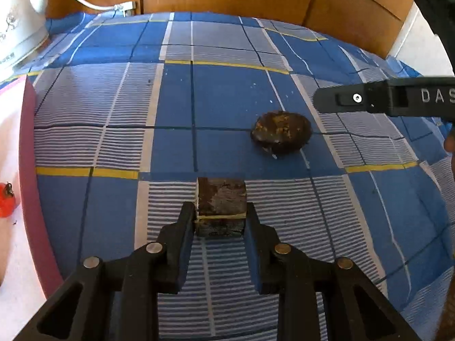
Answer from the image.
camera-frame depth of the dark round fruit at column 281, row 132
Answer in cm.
Approximately 15.2 cm.
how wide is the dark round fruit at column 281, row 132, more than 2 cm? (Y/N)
Y
